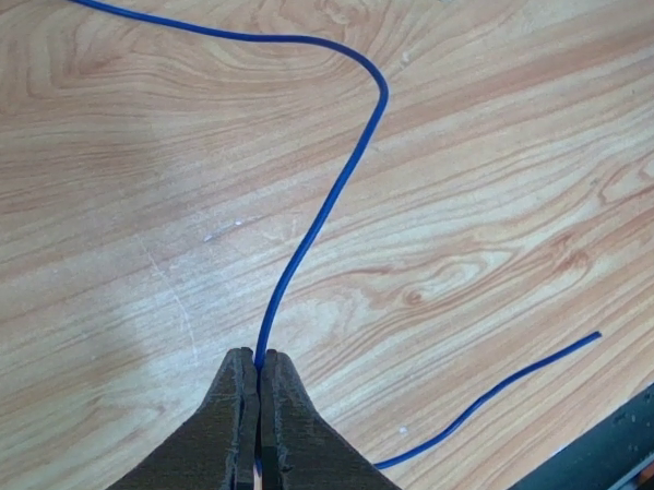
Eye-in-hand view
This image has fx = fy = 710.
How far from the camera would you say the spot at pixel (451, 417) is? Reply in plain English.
I'd estimate 9.1 inches.
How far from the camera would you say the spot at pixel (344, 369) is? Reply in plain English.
I'd estimate 8.4 inches.
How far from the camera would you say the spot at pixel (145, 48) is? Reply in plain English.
I'd estimate 7.6 inches.
